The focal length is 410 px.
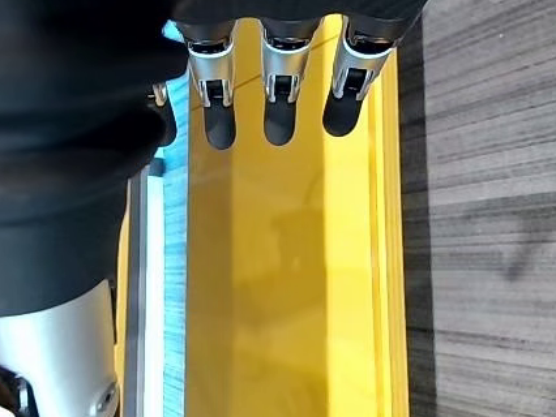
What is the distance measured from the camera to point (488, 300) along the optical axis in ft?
1.904

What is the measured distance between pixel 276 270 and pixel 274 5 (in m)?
0.537

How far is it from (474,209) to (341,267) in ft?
0.741

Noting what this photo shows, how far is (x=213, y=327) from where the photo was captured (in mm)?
707

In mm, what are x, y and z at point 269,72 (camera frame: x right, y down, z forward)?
(-3, -53, 159)

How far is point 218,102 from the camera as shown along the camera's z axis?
0.553 ft

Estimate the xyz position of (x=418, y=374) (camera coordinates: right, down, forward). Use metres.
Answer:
(0.213, 0.254, 0.645)

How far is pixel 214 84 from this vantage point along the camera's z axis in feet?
0.522

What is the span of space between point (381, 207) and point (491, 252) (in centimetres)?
20.3

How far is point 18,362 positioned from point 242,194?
60.1 cm

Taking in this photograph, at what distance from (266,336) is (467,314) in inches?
11.30

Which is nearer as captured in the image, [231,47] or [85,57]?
[85,57]

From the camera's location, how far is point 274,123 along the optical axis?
0.607 ft

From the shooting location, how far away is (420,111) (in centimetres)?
65.8

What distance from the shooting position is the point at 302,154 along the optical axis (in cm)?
58.0

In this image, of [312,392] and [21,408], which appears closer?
[21,408]

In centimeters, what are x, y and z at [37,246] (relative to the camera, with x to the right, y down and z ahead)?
(-3.7, 0.6, 6.2)

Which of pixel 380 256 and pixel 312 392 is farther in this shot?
pixel 312 392

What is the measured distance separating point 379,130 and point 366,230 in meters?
0.119

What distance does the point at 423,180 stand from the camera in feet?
2.138

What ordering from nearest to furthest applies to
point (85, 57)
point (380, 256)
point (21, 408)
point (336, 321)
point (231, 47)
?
point (85, 57)
point (21, 408)
point (231, 47)
point (380, 256)
point (336, 321)

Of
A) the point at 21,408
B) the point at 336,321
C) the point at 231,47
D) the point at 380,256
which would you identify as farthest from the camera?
the point at 336,321

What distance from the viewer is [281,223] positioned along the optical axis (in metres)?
0.602
